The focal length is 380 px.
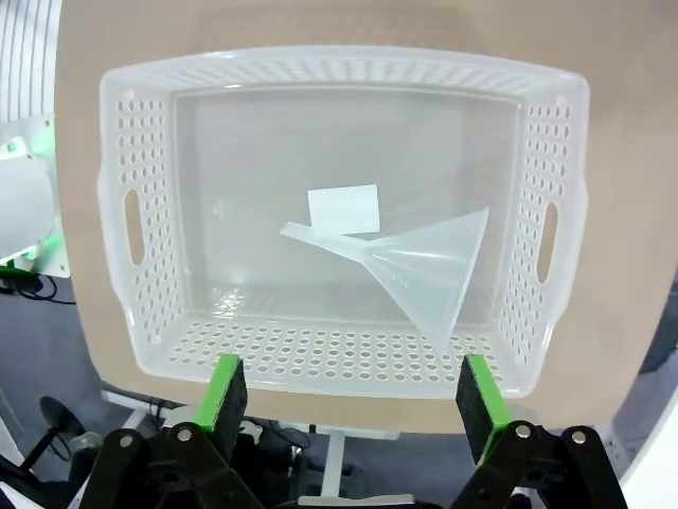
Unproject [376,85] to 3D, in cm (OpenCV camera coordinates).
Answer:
(2.5, -11.9, 24.6)

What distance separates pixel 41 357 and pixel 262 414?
1.908 m

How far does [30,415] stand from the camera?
5.645 ft

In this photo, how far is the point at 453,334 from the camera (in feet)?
0.995

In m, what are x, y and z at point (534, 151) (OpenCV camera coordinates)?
(0.136, -0.075, 0.238)

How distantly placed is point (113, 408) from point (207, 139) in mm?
1830

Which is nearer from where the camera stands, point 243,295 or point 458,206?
point 458,206

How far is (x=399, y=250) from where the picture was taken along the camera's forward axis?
0.942 ft

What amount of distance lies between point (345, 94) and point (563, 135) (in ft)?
0.484

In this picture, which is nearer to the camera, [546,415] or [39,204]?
[546,415]

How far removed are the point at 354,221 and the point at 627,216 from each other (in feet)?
0.780

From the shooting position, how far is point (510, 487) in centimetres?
6.7

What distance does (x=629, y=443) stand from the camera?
0.501 m

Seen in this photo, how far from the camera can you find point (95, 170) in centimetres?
28.3

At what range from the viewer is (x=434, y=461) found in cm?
141.2

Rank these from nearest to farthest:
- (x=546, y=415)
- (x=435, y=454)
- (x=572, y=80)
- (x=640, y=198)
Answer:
(x=572, y=80), (x=640, y=198), (x=546, y=415), (x=435, y=454)

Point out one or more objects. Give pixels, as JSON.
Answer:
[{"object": "clear plastic funnel", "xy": [424, 270]}]

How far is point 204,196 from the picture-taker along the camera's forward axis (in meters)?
0.285
